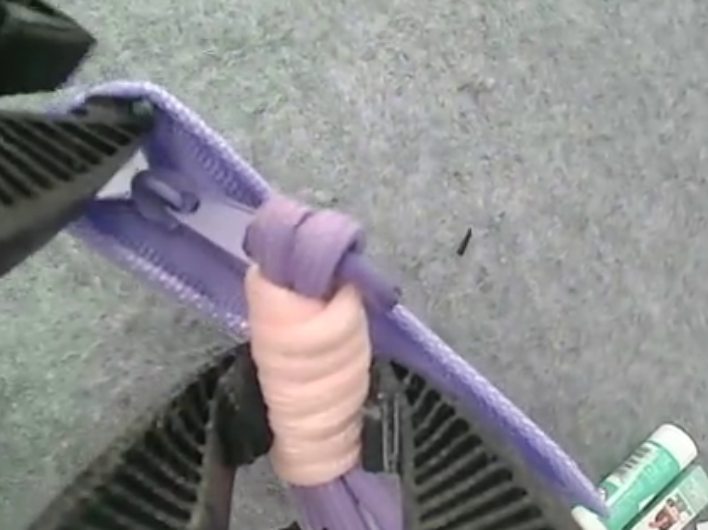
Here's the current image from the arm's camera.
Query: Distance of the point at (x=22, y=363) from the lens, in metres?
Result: 0.305 metres
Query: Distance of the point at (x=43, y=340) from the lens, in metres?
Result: 0.307 metres
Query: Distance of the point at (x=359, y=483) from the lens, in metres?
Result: 0.136 metres
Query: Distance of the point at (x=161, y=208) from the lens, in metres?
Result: 0.152 metres
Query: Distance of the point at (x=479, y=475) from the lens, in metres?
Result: 0.104 metres
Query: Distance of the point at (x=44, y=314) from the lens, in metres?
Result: 0.309 metres
